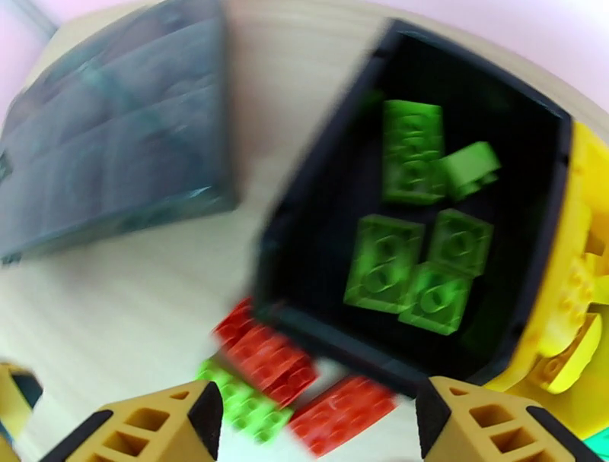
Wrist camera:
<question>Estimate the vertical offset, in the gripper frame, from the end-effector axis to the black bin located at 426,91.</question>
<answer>The TCP, moving up or down in the gripper's own frame to center on the black bin located at 426,91, needs to go 8.6 cm up.</answer>
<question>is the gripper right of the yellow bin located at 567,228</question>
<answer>No</answer>
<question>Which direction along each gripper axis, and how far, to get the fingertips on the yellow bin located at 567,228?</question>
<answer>It's 11.7 cm to the right, 3.8 cm up and 4.5 cm forward.</answer>
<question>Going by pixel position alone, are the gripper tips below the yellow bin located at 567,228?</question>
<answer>Yes.</answer>
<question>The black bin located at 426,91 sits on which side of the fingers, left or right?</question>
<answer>For the black bin located at 426,91, it's right.</answer>
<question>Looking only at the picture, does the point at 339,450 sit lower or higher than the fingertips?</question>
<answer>In the picture, the point at 339,450 appears lower than the fingertips.</answer>
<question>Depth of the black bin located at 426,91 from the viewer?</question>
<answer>Close to 17.4 cm.</answer>
